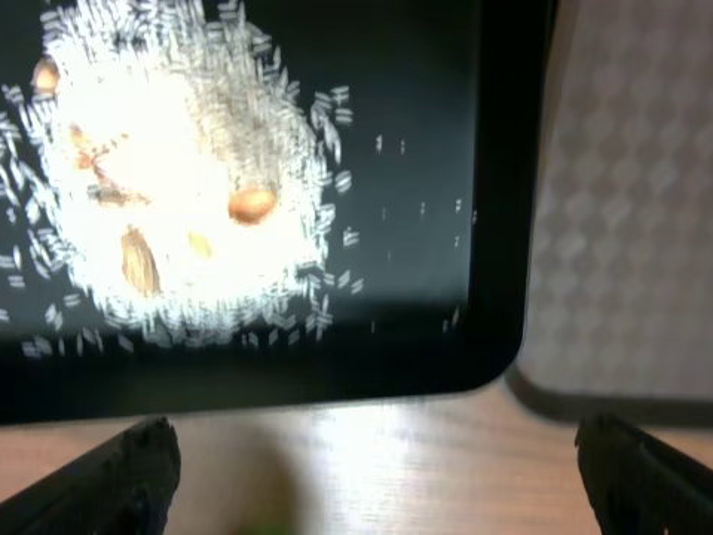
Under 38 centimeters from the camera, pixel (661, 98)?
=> yes
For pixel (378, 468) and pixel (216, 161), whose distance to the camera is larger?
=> It would be pixel (378, 468).
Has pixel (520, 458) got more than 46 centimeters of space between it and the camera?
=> no
